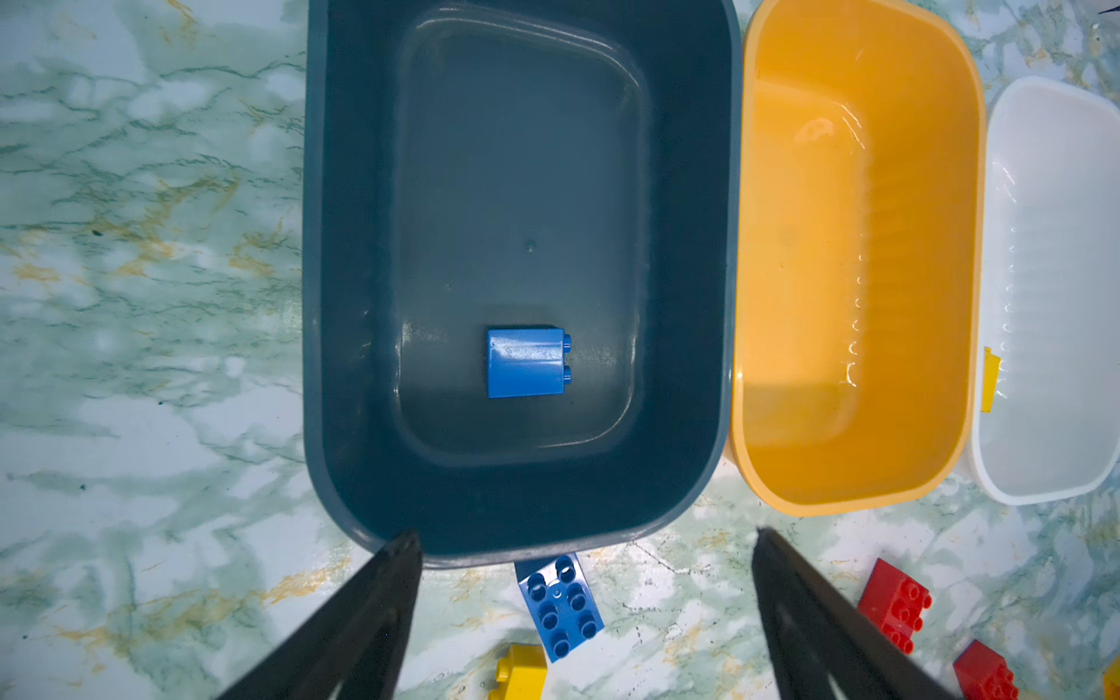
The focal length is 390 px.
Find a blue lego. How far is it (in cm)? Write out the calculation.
Position in the image: (527, 370)
Endpoints: (488, 363), (563, 362)
Apparent size = √((563 - 488)² + (363 - 362)²) = 75 px
Physical size ≈ 3.8 cm
Depth = focal length · physical size / apparent size = 390 · 3.8 / 75 = 19.8 cm
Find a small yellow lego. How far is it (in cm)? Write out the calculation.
Position in the image: (522, 669)
Endpoints: (496, 672), (546, 672)
Apparent size = 546 - 496 = 50 px
Physical size ≈ 2.7 cm
Depth = focal length · physical size / apparent size = 390 · 2.7 / 50 = 21.1 cm
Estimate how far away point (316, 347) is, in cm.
12.9
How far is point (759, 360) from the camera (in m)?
0.260
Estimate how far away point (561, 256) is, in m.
0.218
